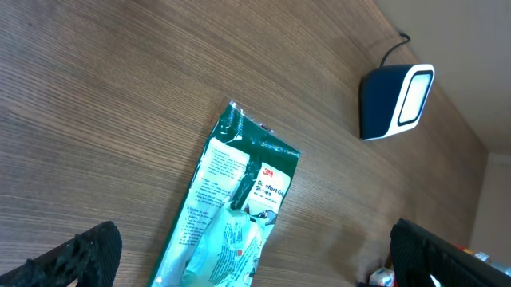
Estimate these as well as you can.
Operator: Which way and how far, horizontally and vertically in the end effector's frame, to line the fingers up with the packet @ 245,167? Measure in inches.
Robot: left by 0.5 inches, down by 3.3 inches
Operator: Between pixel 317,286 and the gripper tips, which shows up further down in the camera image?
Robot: pixel 317,286
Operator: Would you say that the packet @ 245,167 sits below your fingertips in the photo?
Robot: no
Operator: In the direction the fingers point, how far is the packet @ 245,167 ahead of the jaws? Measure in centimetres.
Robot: 18.8 centimetres
